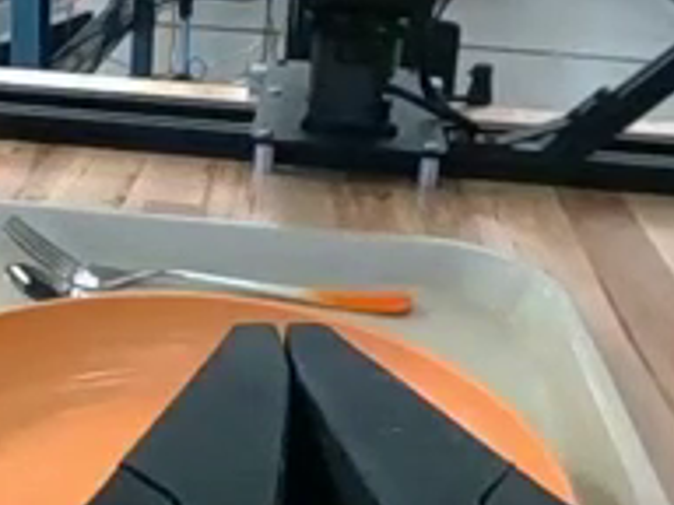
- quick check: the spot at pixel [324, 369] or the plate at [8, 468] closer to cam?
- the spot at pixel [324, 369]
